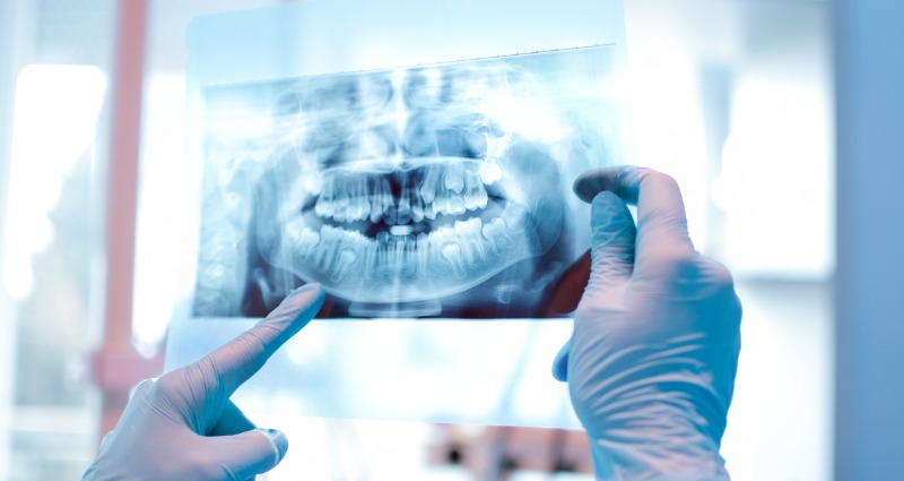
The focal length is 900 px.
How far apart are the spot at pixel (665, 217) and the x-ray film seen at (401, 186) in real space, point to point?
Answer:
145mm
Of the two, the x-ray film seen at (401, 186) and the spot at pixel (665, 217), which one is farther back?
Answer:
The x-ray film seen at (401, 186)
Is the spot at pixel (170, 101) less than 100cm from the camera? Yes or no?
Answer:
Yes
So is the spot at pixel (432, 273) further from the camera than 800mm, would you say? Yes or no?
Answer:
No
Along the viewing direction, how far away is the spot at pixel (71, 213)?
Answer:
585mm
